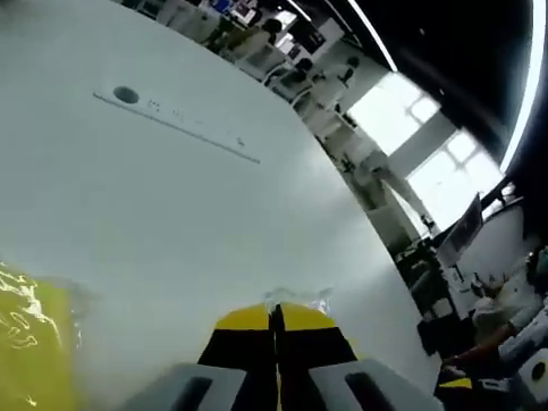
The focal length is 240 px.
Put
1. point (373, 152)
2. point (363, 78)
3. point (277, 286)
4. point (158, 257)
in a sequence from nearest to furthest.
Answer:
point (158, 257) → point (277, 286) → point (373, 152) → point (363, 78)

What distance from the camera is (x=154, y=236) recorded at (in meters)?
0.185

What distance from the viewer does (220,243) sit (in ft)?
0.777

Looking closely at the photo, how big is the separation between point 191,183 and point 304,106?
10.821 feet

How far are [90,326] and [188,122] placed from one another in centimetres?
31.0

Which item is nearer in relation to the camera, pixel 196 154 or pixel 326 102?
pixel 196 154

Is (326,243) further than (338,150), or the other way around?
(338,150)

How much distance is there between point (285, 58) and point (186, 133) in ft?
8.051

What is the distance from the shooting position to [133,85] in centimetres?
28.2

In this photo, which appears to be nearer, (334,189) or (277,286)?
(277,286)

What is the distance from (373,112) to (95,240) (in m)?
5.646

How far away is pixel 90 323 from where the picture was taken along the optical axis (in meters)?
0.104

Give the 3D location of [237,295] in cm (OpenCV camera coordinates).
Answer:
(-3.3, 8.3, 20.8)

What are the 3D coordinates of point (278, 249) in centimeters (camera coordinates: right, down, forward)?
(0.6, 5.5, 29.8)

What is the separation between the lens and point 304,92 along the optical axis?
3037 millimetres

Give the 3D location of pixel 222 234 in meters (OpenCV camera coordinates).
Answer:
(-0.053, 0.031, 0.247)

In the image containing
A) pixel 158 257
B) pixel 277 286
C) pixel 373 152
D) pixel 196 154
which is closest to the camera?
pixel 158 257

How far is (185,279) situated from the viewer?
18.2 cm

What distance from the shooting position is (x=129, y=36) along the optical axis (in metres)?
0.368

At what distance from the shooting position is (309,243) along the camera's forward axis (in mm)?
360

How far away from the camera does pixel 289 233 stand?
34.2 centimetres

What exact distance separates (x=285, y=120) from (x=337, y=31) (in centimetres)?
629.9

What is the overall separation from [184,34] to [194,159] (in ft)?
8.852
